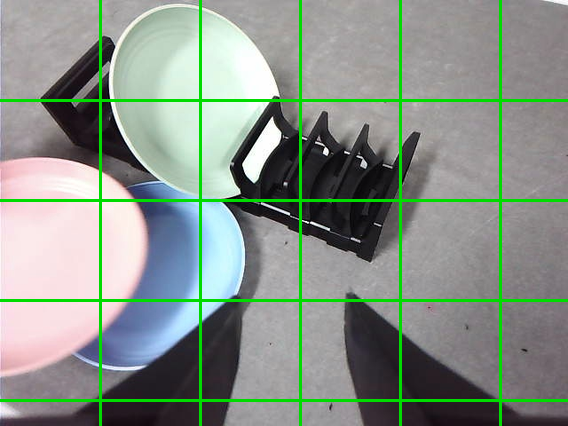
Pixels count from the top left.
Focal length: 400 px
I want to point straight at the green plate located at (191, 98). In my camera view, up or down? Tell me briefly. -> The gripper should go up.
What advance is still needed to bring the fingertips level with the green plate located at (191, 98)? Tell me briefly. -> I'd say 0.353 metres.
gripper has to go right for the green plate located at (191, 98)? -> No
